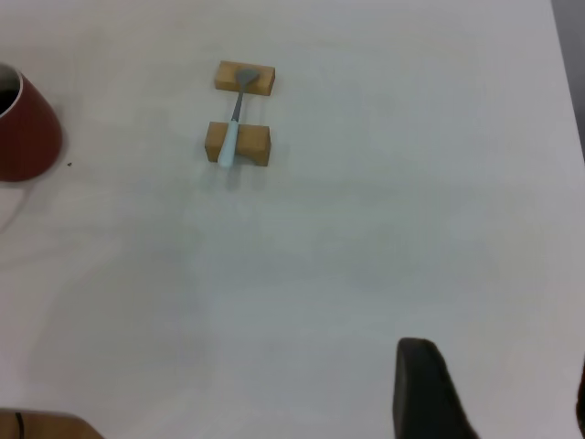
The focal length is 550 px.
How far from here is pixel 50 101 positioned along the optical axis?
23.75 inches

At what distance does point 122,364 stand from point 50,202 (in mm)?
183

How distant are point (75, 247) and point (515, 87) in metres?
0.479

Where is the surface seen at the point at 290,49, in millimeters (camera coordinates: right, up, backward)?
(3, 198, -633)

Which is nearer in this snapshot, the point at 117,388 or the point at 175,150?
the point at 117,388

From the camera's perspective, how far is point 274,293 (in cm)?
49.5

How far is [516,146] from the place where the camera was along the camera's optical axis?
56.4 cm

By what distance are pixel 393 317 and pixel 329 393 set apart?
3.39 inches

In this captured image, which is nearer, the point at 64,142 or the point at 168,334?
the point at 168,334

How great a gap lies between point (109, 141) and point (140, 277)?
0.526ft

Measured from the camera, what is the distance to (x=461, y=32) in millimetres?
641

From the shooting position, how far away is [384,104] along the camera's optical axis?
593mm

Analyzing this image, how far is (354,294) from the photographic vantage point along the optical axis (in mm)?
493

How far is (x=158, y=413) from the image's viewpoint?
448mm

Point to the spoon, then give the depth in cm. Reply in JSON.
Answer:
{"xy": [230, 137], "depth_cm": 54.2}

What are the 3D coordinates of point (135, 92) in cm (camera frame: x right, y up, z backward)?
(-16.5, 14.3, -60.7)

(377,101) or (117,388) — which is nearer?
(117,388)

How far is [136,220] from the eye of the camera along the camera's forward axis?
53.3 centimetres
